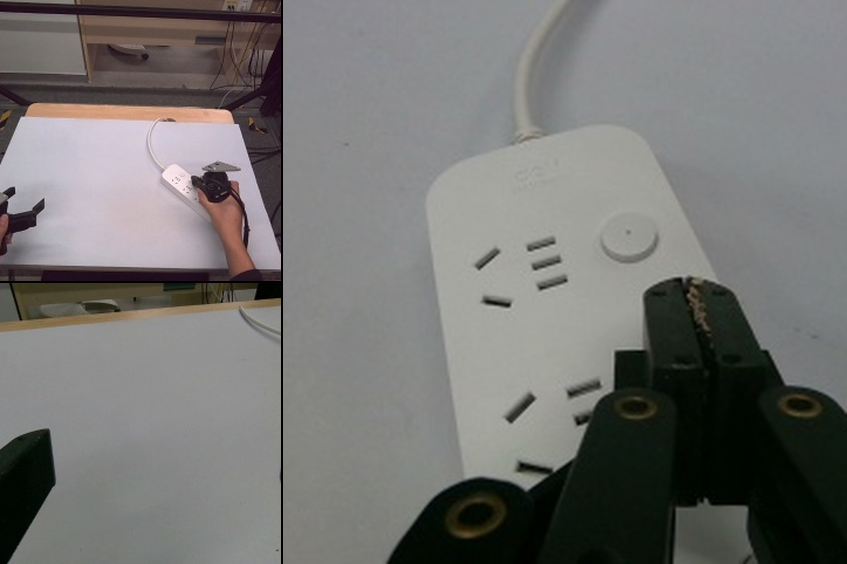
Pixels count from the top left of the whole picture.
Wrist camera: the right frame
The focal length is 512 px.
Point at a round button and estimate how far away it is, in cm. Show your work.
Position in the image: (629, 236)
Edges: (601, 237), (657, 237)
Apparent span = 657 − 601 = 56 px
Real span ≈ 1.4 cm
Distance = focal length × real span / apparent span = 512 × 1.4 / 56 = 12.8 cm
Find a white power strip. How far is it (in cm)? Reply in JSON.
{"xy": [547, 308], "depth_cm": 12.1}
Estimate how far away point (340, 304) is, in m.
0.160
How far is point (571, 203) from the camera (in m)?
0.137
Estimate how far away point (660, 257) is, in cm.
12.7
